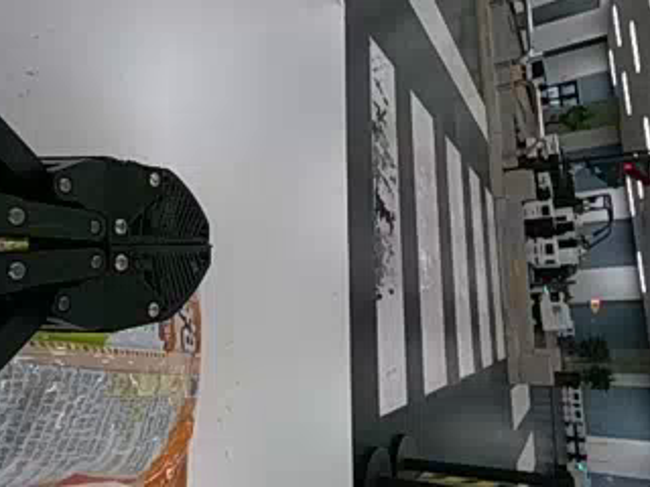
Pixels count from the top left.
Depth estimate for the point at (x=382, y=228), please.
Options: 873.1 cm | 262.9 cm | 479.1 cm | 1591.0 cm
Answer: 262.9 cm
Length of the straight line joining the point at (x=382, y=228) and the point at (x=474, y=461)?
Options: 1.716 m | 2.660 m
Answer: 2.660 m
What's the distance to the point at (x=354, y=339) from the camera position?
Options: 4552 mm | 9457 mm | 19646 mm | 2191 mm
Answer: 2191 mm
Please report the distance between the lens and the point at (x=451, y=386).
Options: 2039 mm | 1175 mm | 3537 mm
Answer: 3537 mm
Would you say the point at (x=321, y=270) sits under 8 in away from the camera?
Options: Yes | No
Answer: No
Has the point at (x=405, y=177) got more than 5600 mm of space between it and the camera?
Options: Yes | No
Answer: No
